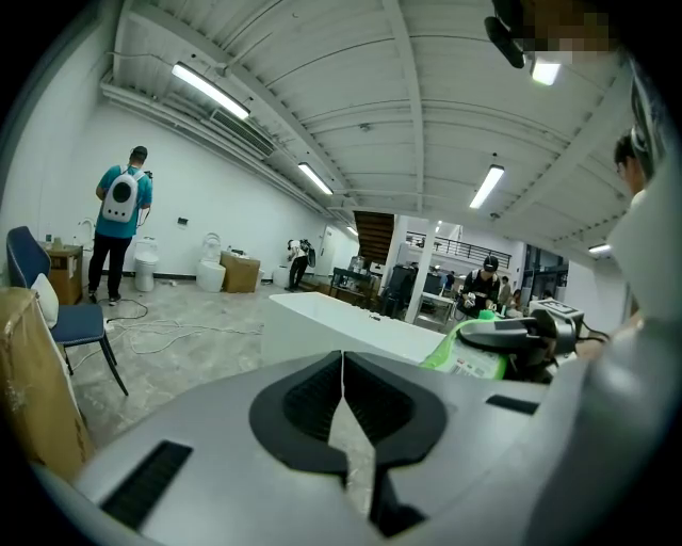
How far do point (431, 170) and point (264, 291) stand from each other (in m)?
4.124

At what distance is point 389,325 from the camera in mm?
1421

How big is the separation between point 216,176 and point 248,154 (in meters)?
0.778

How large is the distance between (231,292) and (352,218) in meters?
4.677

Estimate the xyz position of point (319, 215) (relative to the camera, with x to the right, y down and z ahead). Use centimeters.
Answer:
(-77.5, -212.1, 574.0)

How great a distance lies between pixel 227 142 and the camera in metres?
2.018

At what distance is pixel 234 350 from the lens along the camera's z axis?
1215 millimetres

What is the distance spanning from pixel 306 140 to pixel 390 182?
1957 mm

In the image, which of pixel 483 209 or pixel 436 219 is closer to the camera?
pixel 483 209

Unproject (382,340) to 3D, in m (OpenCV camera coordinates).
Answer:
(0.388, 0.626, 1.400)

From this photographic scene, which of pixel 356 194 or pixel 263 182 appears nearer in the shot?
pixel 263 182

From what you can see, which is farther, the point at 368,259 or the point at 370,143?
the point at 368,259

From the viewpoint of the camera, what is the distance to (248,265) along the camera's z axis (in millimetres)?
2823

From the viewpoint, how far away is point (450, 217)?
349.0 cm

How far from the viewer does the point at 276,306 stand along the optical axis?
1.153m

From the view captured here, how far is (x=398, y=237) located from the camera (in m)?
4.600

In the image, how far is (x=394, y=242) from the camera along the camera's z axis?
14.567ft

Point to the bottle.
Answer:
(469, 349)
